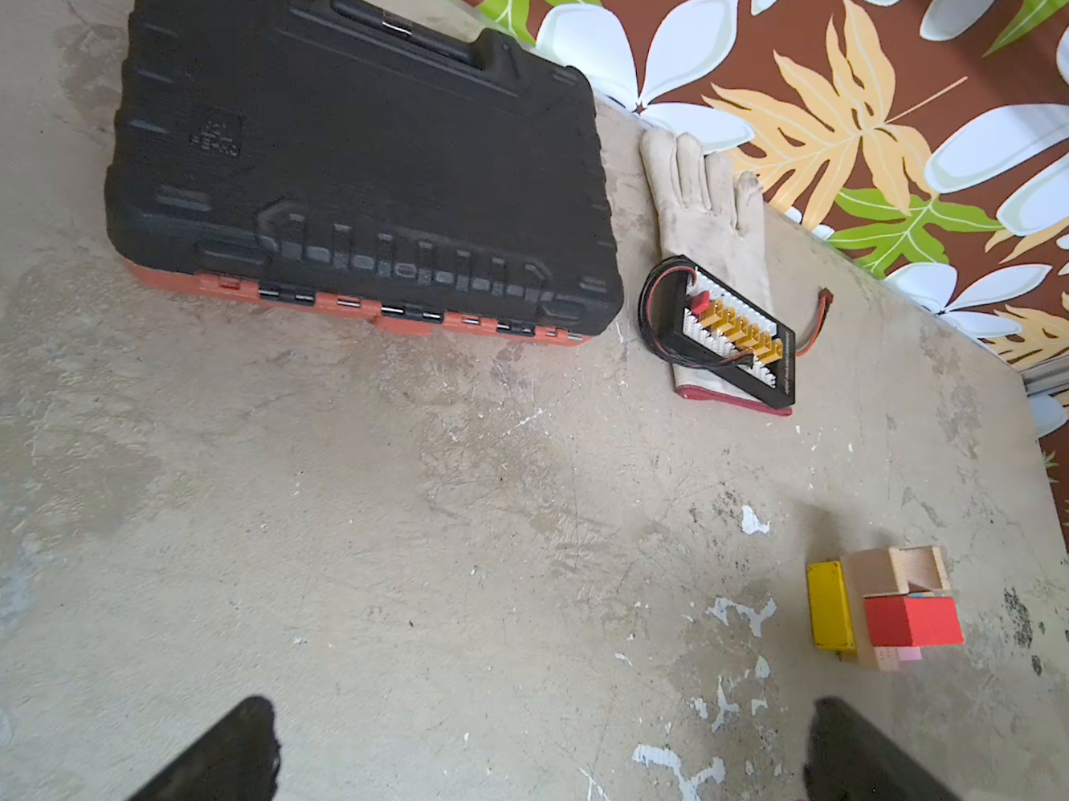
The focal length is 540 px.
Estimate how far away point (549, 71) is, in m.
0.365
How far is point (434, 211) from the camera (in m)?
0.288
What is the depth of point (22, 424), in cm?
22.8
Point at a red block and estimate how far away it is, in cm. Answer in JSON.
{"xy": [907, 620], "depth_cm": 35.8}
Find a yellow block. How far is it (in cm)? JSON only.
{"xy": [826, 576], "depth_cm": 41.4}
